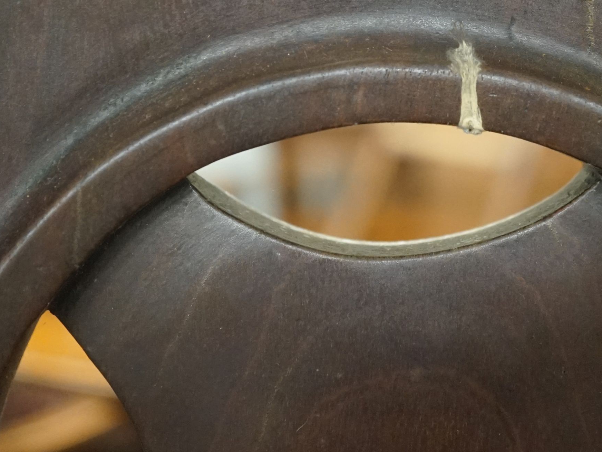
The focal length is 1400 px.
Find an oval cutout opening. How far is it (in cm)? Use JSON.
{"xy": [392, 185], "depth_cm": 26.7}
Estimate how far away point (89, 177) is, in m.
0.115
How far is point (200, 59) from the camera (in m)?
0.117
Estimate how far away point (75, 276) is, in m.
0.118
